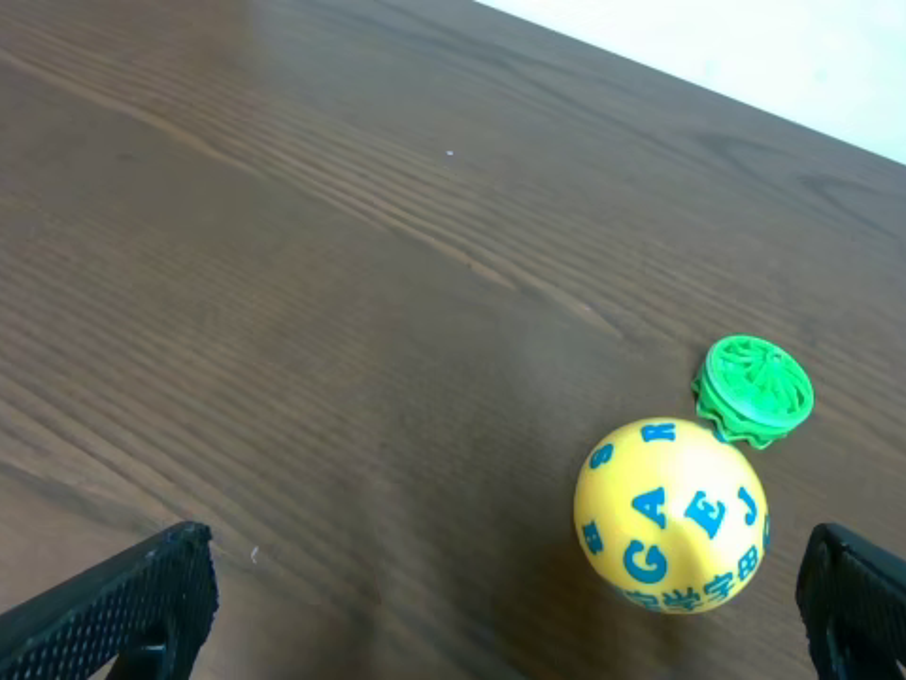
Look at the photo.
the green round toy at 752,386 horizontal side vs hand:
Right.
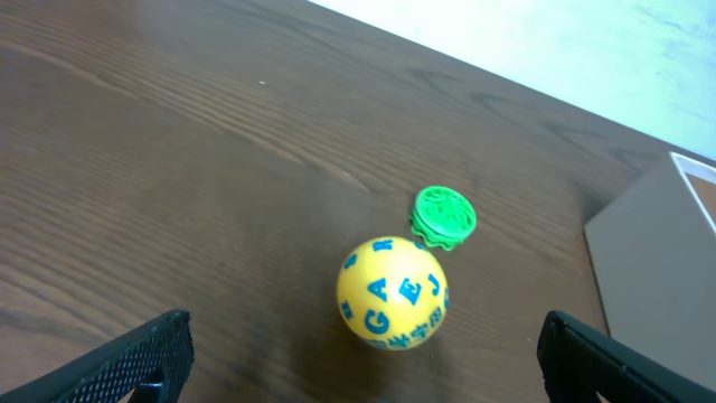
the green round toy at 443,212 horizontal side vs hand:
Right.
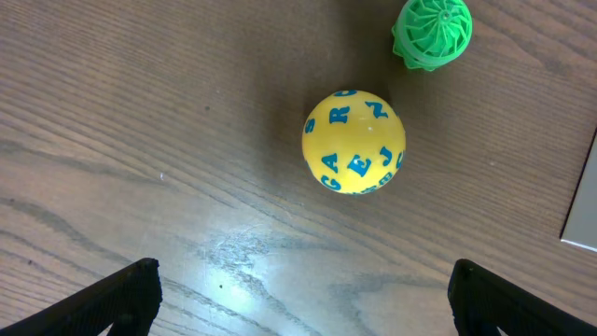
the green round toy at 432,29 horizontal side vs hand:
Right.
